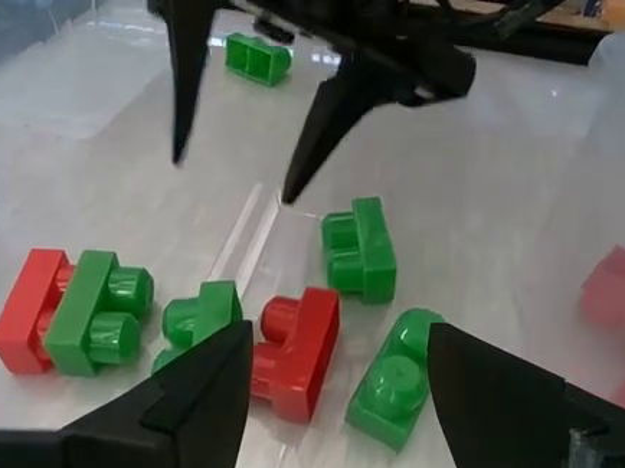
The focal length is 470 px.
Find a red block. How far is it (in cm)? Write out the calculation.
Position in the image: (298, 321)
Opposite edges: (281, 416), (306, 289)
Size in pixels = √((306 − 281)² + (416 − 289)²) = 129 px
Physical size ≈ 6.7 cm
Distance = focal length × physical size ÷ size in pixels = 470 × 6.7 ÷ 129 = 24.4 cm
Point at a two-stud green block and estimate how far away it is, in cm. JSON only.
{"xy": [199, 316], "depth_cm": 24.4}
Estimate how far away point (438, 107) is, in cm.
45.7
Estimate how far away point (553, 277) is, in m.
0.311
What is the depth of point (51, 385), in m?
0.245
